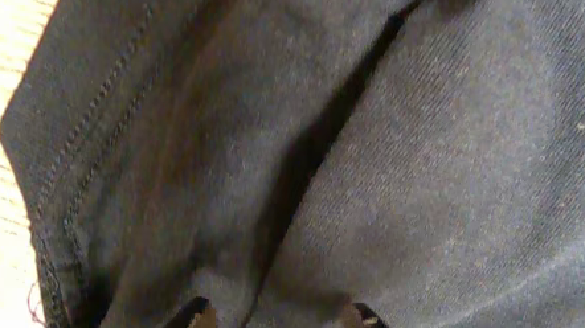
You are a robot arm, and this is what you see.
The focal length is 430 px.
Distance of the spot at pixel (49, 233) from the lens, in inches? -> 4.2 inches
How far is the spot at pixel (454, 232) located from the spot at pixel (140, 107), in inches? -> 3.2 inches
In this photo, does the spot at pixel (140, 107) lie less than 3 inches from the point the shot was taken from? Reply YES or NO. -> NO
Roughly how far is the spot at pixel (49, 233) from the spot at pixel (485, 216) in the actual scene, in inches? -> 4.2 inches
